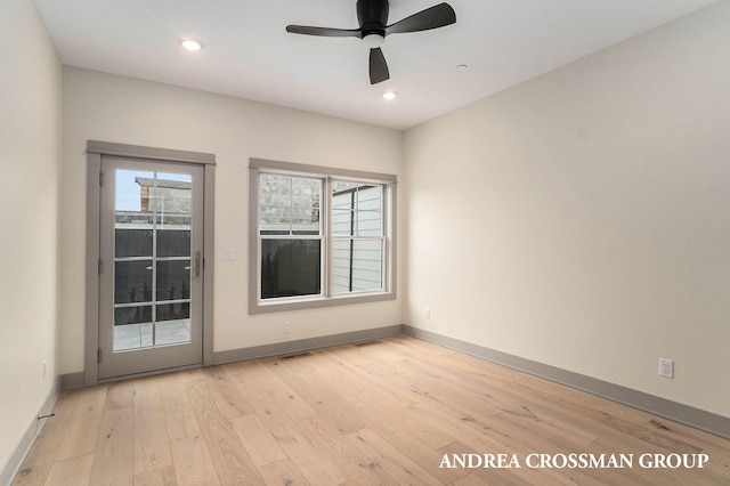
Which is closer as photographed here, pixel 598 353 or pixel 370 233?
pixel 598 353

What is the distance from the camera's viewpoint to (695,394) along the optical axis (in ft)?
8.50

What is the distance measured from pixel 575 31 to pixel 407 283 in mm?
3313

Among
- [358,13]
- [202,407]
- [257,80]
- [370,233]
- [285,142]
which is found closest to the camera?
[358,13]

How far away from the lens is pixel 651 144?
111 inches

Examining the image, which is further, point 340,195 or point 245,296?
point 340,195

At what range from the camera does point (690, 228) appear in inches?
103

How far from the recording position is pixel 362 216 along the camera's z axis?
5.07 meters

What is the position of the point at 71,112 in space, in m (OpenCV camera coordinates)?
(-2.57, -1.14, 3.28)

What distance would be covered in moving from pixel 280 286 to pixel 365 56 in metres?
2.63

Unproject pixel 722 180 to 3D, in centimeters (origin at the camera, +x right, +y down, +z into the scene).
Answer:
(237, -41, 248)

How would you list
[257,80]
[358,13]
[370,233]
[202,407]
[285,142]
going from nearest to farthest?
1. [358,13]
2. [202,407]
3. [257,80]
4. [285,142]
5. [370,233]

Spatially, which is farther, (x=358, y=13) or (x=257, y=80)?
(x=257, y=80)

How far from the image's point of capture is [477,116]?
4129 mm

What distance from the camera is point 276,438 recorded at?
244 centimetres

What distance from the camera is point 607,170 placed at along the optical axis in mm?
3053

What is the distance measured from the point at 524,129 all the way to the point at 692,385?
2464 mm

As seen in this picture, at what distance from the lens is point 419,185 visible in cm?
493

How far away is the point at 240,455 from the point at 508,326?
9.04ft

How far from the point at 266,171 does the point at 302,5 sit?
203 cm

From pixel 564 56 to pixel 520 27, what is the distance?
684 mm

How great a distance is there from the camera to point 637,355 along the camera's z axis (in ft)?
9.46

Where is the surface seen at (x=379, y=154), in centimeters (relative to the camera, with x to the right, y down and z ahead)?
(19, -118, 500)
